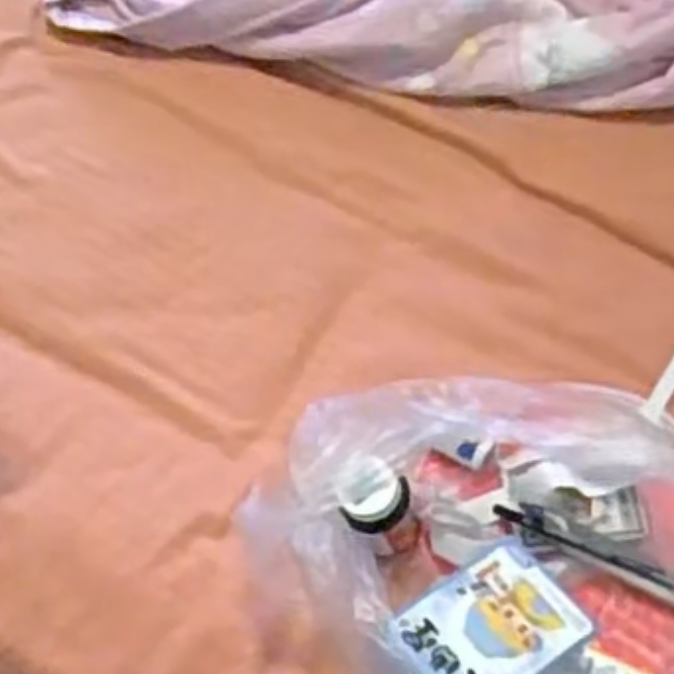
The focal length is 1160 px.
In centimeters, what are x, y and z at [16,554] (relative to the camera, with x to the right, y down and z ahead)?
(-22.0, 14.9, 77.2)

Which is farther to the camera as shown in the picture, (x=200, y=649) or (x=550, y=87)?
(x=550, y=87)

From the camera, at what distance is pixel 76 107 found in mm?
945

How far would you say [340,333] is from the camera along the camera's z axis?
0.888m

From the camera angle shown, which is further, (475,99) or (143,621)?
(475,99)

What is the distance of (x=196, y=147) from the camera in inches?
37.03

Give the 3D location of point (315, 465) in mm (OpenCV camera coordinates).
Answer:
(-13, 73, 660)

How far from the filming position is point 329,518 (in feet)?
2.453

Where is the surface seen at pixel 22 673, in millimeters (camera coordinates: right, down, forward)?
(-213, 228, 759)

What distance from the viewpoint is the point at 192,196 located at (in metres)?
0.931

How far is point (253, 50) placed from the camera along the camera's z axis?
95.5 centimetres

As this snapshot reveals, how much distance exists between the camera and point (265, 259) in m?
0.912

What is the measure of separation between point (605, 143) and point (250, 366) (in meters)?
0.370

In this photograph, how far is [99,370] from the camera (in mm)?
853

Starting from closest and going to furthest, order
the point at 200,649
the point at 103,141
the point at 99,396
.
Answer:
1. the point at 200,649
2. the point at 99,396
3. the point at 103,141

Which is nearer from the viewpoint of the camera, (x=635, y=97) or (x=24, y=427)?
(x=24, y=427)

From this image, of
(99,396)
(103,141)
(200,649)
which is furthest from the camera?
(103,141)

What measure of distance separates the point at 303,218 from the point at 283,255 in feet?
0.118

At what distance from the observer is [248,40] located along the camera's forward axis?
3.148ft

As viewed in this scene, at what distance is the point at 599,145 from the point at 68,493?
1.742ft

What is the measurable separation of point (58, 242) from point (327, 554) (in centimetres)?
34.4

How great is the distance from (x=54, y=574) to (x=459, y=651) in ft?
0.907

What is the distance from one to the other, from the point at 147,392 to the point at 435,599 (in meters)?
0.273
